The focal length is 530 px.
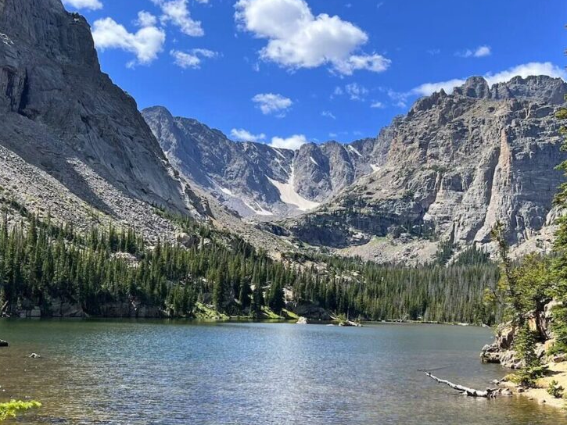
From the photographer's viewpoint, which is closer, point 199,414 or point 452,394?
point 199,414

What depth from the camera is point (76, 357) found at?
60397 mm

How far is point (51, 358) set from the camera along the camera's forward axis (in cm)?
5764

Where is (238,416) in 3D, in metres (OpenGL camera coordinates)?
(-3.01, -13.75, -35.94)

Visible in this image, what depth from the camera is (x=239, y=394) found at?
4385 cm

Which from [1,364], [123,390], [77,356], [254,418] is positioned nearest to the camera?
[254,418]

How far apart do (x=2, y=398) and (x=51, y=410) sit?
4470mm

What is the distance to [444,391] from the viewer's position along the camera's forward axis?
1840 inches

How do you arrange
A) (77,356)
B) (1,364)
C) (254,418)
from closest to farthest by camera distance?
(254,418)
(1,364)
(77,356)

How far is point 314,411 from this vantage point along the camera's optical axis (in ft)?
126

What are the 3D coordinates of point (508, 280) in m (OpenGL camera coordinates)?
(24.96, -7.56, -58.48)

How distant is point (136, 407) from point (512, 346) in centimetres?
5073

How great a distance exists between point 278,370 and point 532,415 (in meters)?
28.1

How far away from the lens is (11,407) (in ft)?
40.4

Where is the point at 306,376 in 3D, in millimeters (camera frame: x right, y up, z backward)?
(2369, -17081, -55407)

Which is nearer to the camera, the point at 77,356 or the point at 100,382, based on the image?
the point at 100,382

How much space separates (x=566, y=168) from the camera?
104 ft

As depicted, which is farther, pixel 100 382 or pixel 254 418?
pixel 100 382

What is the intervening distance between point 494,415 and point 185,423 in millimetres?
21258

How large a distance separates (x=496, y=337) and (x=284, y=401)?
154ft

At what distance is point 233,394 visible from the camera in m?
43.7

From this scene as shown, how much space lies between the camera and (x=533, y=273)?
71.4 metres

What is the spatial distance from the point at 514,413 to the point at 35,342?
61.6m
